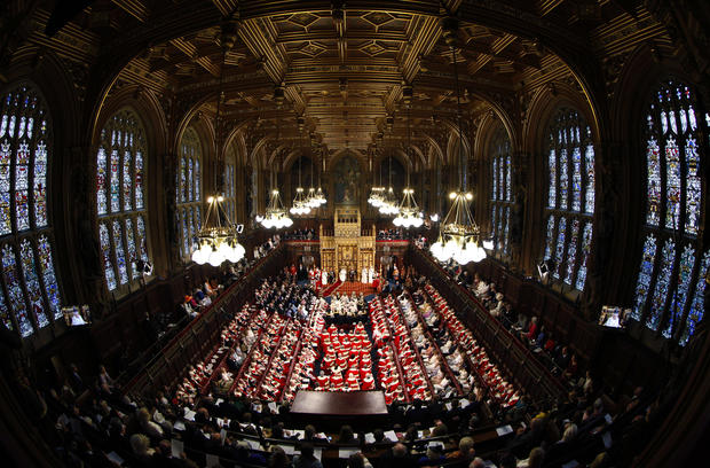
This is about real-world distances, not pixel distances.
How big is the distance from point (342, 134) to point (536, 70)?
53.3ft

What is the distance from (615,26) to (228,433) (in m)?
10.9

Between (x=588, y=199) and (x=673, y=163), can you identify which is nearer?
(x=673, y=163)

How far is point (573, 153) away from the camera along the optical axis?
12.0m

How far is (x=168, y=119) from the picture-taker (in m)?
13.5

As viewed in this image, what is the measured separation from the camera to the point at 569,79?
34.3 feet

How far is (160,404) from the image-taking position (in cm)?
881

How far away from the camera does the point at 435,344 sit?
14398mm

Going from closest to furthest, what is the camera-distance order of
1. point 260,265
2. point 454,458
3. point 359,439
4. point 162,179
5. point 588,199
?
1. point 454,458
2. point 359,439
3. point 588,199
4. point 162,179
5. point 260,265

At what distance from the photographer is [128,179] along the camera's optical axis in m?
13.0

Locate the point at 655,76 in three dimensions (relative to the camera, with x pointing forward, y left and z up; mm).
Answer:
(8141, -6066, 3177)

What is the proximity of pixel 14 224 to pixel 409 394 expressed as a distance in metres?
10.6

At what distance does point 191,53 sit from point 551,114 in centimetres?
1046

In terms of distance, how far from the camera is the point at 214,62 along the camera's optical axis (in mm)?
11367

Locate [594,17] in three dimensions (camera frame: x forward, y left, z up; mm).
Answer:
(7758, -4614, 4151)

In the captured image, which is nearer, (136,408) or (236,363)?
(136,408)

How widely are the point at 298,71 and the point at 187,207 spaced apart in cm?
812

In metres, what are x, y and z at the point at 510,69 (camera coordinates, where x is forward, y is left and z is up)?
(11.67, -4.49, 4.75)

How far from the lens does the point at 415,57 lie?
394 inches

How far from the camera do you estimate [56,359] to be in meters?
8.68

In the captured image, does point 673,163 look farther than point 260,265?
No

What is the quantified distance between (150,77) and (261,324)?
10130 millimetres

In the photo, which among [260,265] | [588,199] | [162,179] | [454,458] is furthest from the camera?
[260,265]
